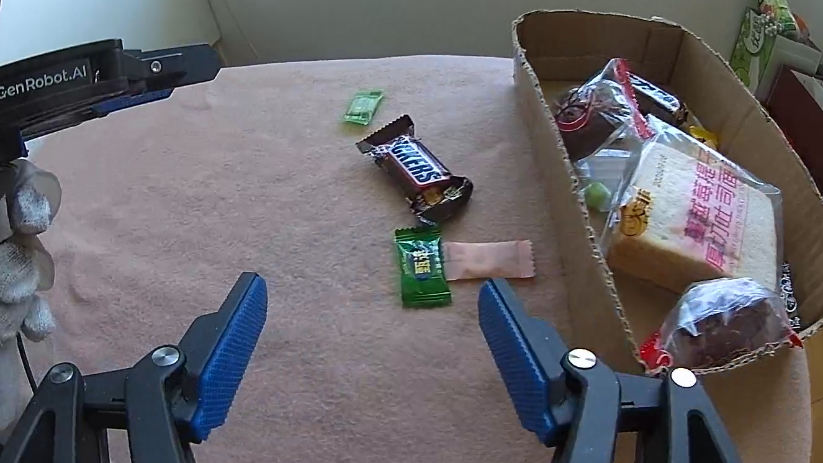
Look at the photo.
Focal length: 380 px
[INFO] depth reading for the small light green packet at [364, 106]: 30.0 cm.
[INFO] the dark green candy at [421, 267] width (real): 2.3 cm.
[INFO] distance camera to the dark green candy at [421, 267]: 19.3 cm.
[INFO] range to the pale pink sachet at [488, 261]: 19.0 cm.
